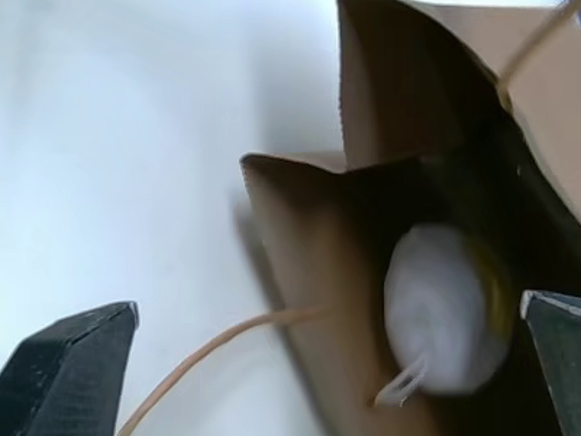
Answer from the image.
From the camera, how far is the white egg plush at 444,307? -> From the viewpoint of this photo, the white egg plush at 444,307 is 20.8 cm away.
At what distance from the camera does the point at 200,248 appear? -> The camera is separated from the point at 200,248 by 22.8 cm.
Along the viewing direction, how far away is the point at 7,35? -> The distance from the camera to the point at 7,35 comes out to 23.7 cm.
In this picture, how far from the camera is the point at 77,346? -> The z-distance from the camera to the point at 77,346 is 7.5 cm.
Distance, the white egg plush at 444,307 to the point at 77,346? -> As the crow flies, the white egg plush at 444,307 to the point at 77,346 is 15.9 cm.
